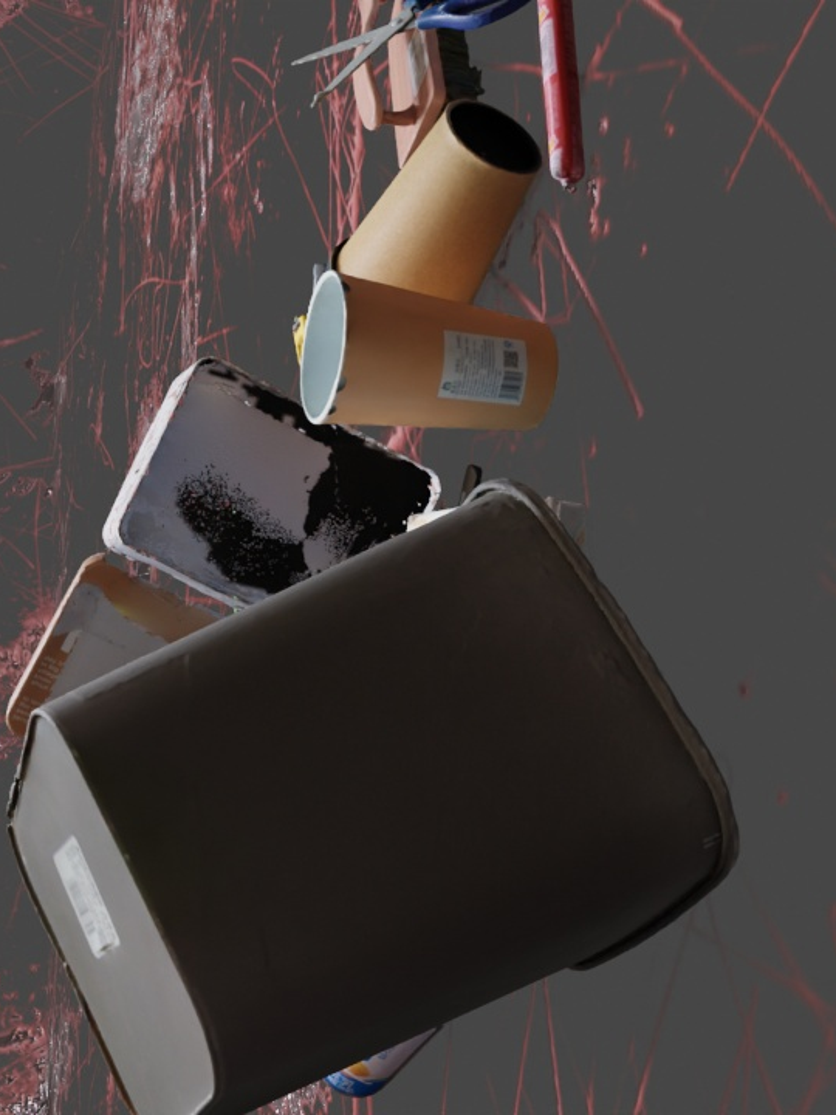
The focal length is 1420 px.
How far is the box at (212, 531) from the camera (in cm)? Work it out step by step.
Edge pixels: (6, 708), (438, 478)
Real size ≈ 30.7 cm
Size in the image = √((438 − 6)² + (708 − 478)²) = 489 px
Distance from the camera = focal length × real size ÷ size in the image = 1420 × 30.7 ÷ 489 = 89.1 cm
